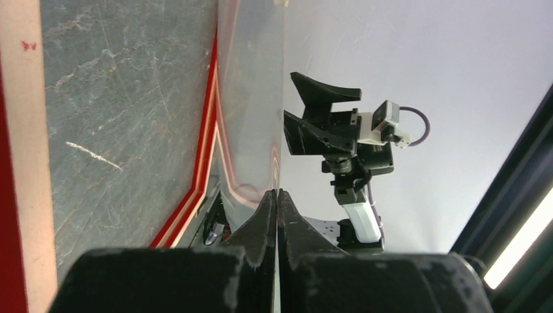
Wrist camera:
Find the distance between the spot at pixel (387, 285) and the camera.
31 mm
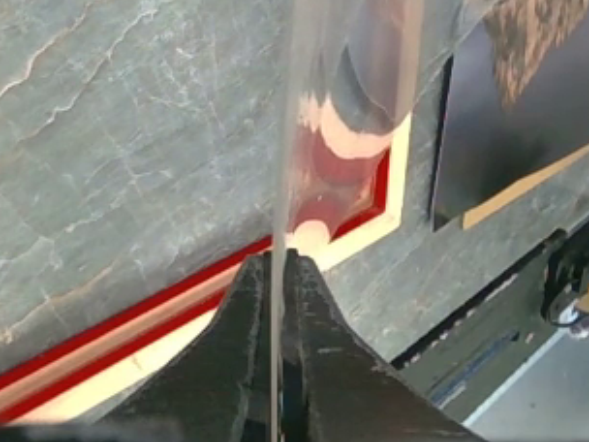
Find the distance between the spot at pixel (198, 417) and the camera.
79 mm
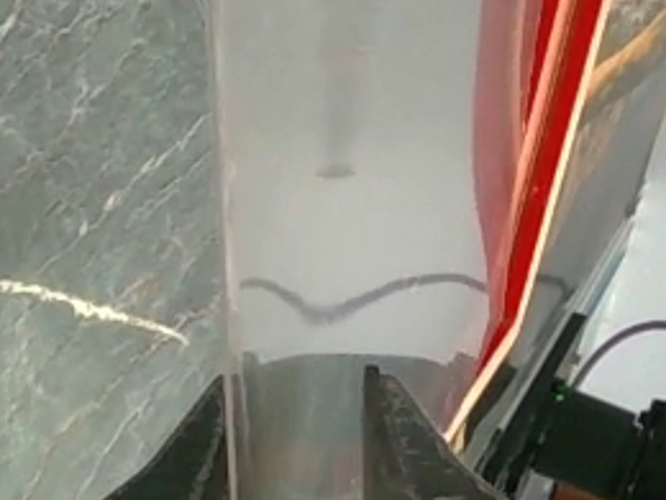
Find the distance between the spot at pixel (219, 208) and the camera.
208 mm
